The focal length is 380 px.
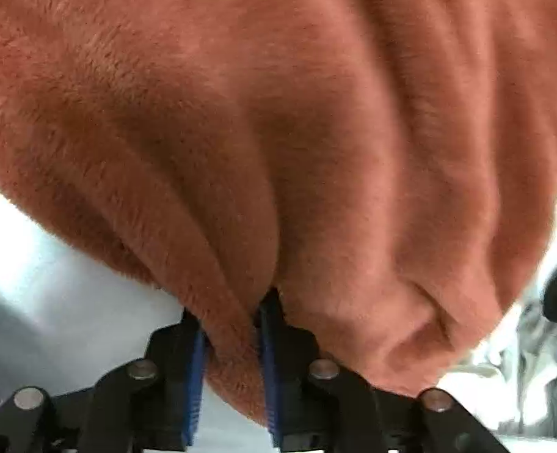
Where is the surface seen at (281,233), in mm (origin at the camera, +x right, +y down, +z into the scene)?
(1, 2, 107)

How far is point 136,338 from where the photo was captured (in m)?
0.12

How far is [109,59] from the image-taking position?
7.5cm

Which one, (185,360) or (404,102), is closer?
(185,360)

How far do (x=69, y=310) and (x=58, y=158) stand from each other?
0.172 feet

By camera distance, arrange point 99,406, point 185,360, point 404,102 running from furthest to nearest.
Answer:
point 404,102
point 185,360
point 99,406

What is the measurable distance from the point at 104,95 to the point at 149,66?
0.01m

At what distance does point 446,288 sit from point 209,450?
120 mm

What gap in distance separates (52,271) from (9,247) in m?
0.01

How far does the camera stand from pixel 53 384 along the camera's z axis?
0.11m

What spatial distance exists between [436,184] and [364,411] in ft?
0.26

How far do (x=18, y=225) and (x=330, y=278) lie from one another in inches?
3.73

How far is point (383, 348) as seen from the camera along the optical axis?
0.434 ft

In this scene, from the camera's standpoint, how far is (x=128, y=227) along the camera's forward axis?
0.286 feet

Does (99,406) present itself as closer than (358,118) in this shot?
Yes

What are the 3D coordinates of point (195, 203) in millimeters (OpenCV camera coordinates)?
(-21, -6, 93)

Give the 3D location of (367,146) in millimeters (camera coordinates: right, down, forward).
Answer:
(25, -22, 100)

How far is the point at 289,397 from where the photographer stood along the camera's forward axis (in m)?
0.07

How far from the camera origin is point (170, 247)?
91 mm

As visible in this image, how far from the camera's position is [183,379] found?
75 mm

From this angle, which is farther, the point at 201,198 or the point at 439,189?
the point at 439,189

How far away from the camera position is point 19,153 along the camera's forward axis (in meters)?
0.08

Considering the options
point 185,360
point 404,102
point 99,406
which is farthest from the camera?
point 404,102
